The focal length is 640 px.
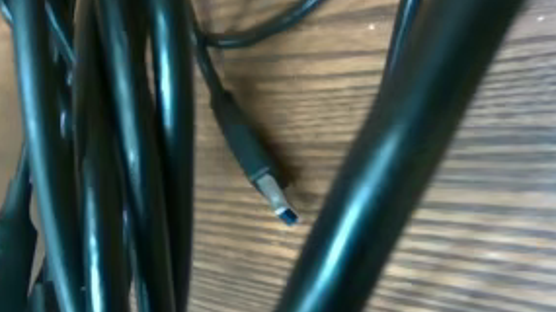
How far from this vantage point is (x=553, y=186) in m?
0.151

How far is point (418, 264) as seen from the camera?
0.169 m

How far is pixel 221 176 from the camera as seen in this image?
0.698 ft

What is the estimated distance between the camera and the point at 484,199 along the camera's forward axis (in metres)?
0.159

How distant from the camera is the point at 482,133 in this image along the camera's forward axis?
0.527 ft

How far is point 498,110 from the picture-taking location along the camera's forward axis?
6.25 inches

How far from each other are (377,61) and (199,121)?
6.8 cm

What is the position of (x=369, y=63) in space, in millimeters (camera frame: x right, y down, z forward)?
(23, -24, 179)

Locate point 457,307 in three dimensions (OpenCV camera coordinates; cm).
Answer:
(4.3, 3.7, 16.2)

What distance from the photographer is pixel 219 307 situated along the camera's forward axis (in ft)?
0.697

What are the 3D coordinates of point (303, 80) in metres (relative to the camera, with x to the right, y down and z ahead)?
(0.006, -0.022, 0.193)

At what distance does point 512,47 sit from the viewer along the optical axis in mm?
157

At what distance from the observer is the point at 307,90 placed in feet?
0.629

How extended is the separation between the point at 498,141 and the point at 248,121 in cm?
7.5
